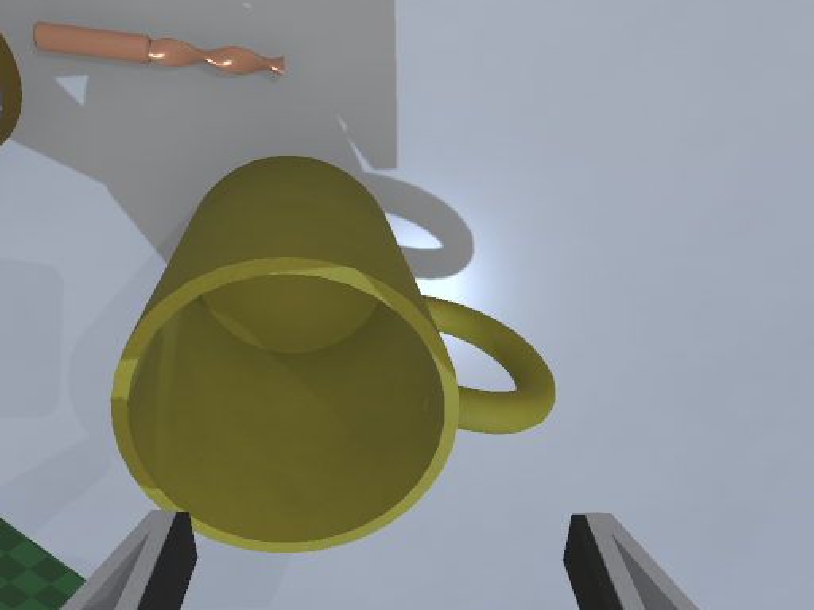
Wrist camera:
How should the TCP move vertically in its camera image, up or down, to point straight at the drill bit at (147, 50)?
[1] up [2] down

[1] up

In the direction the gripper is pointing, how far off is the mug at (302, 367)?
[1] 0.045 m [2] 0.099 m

[2] 0.099 m

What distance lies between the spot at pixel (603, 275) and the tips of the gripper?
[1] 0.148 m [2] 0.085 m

[1] 0.148 m

